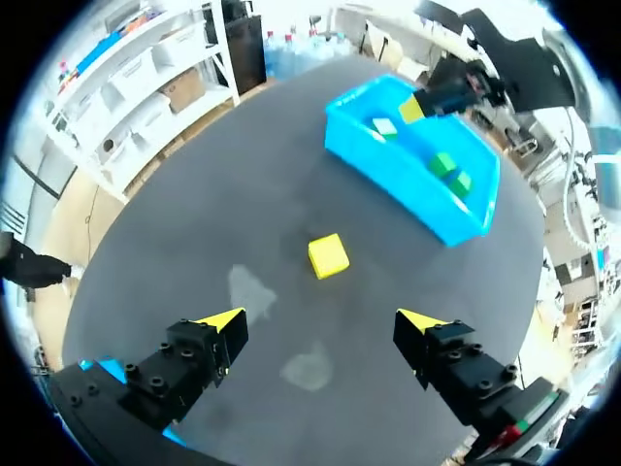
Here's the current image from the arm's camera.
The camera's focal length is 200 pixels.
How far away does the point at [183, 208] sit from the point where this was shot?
The depth is 22.3 centimetres.

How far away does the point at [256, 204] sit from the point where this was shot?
The depth is 23.4 centimetres.

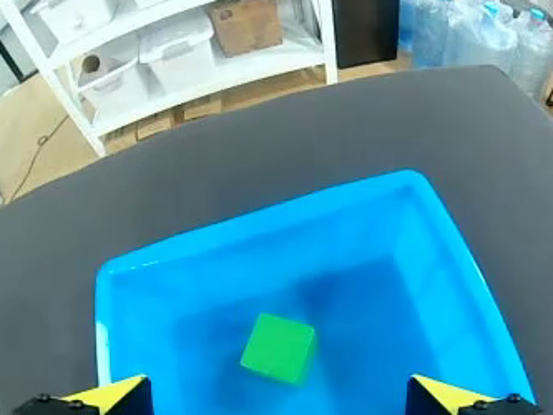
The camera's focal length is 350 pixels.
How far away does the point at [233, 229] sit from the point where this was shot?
The depth is 16.1 centimetres.

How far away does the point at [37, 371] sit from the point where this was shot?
The depth is 20.8 centimetres.

